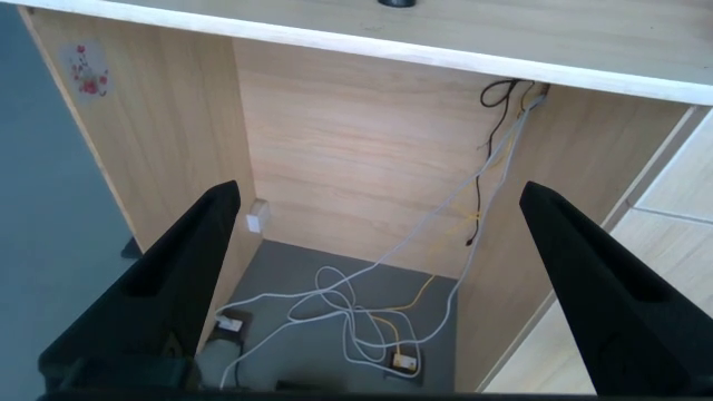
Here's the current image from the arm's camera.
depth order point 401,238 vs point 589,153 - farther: Point 401,238
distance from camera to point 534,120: 78 centimeters
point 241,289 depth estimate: 120 centimeters
